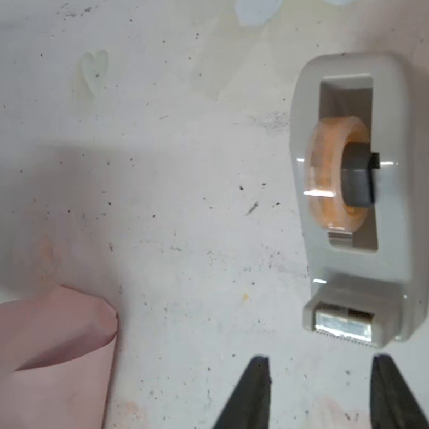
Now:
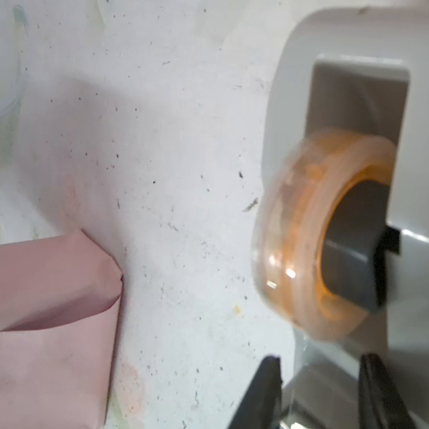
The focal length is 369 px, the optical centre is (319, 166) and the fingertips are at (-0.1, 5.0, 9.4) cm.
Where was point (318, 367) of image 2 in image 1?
[332, 282]
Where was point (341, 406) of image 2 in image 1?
[352, 296]
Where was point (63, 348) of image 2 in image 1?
[69, 387]
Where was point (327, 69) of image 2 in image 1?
[326, 86]
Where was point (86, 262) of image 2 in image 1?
[81, 306]
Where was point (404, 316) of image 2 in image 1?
[385, 209]
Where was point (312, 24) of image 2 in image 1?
[316, 62]
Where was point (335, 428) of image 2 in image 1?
[352, 306]
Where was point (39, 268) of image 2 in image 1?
[30, 319]
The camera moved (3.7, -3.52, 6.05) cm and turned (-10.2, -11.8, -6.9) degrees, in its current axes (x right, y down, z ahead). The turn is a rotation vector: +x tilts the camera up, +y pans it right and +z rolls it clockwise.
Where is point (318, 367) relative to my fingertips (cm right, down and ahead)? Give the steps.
In image 1: (332, 282)
Lens distortion: small
Without the rotation = (332, 282) rotated by (10.2, 11.8, 6.9) degrees = (398, 220)
Parallax in y = 220 − 367 = -147 px
Pixels from centre = 220 − 166 = 54 px
Depth = (focal length × move down − pixels from centre × move ahead) / parallax = (369 × (-3.52) − 54 × 6.05) / (-147) = (-1298.88 − 326.7) / (-147) = -1625.58 / (-147) = 11.1 cm
Right of the camera ≈ 0.0 cm
Down from the camera ≈ 5.7 cm
Offset = (right, down, depth) − fingertips = (0.0, 5.7, 11.1) − (-0.1, 5.0, 9.4) = (0.1, 0.7, 1.7) cm
Would the fingertips close on that exact spot? maybe
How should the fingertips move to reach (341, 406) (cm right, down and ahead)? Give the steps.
In image 1: (352, 296)
Lens distortion: small
Without the rotation = (352, 296) rotated by (10.2, 11.8, 6.9) degrees = (416, 236)
Parallax in y = 236 − 406 = -170 px
Pixels from centre = 236 − 166 = 70 px
Depth = (focal length × move down − pixels from centre × move ahead) / parallax = (369 × (-3.52) − 70 × 6.05) / (-170) = (-1298.88 − 423.5) / (-170) = -1722.38 / (-170) = 10.1 cm
Right of the camera ≈ 0.6 cm
Down from the camera ≈ 6.1 cm
Offset = (right, down, depth) − fingertips = (0.6, 6.1, 10.1) − (-0.1, 5.0, 9.4) = (0.7, 1.1, 0.7) cm
Would the fingertips close on that exact spot? maybe
